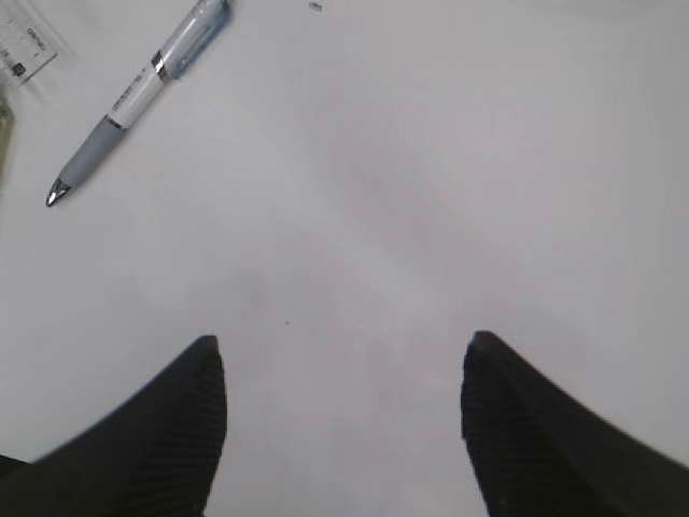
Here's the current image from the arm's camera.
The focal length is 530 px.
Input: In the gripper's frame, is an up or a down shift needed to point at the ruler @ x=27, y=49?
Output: up
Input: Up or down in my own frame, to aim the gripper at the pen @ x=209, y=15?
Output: up
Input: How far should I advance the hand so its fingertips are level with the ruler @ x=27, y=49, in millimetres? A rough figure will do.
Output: 181
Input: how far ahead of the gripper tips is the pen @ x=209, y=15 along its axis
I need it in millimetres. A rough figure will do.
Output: 178
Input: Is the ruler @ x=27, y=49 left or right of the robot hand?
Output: left
